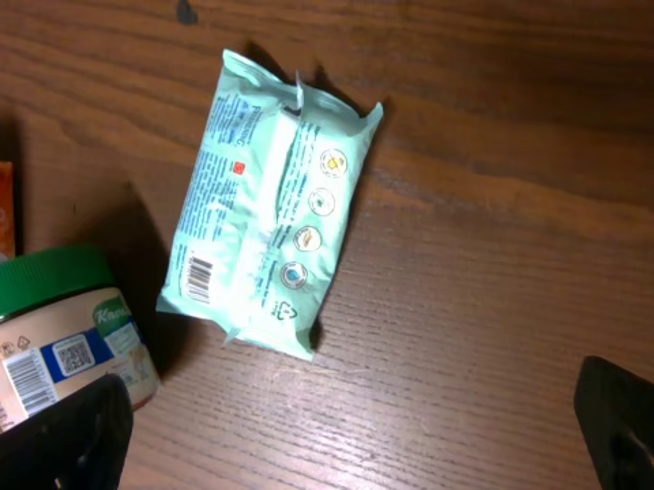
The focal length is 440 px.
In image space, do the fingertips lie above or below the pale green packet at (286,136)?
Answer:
below
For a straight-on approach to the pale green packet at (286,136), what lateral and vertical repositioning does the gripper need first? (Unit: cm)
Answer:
left by 2.5 centimeters, up by 3.3 centimeters
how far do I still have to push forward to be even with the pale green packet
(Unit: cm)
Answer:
12.5 centimeters
